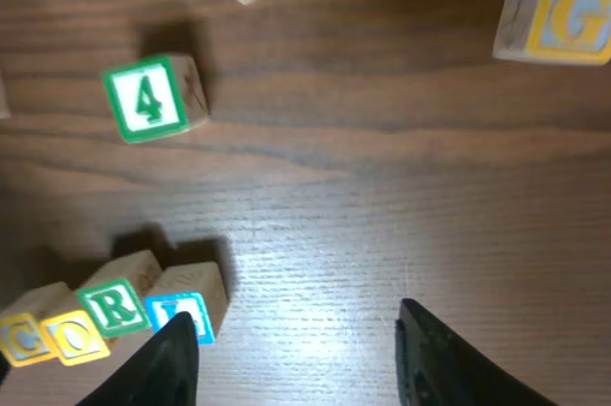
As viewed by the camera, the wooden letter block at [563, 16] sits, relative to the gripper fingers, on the right.
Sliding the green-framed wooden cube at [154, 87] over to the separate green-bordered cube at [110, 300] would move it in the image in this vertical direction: down.
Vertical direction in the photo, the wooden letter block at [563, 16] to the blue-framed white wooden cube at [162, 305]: down.
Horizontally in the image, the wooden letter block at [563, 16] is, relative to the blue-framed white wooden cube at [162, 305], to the right.
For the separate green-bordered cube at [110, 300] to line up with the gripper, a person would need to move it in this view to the right.
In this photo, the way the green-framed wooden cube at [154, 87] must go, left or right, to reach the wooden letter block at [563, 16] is right.
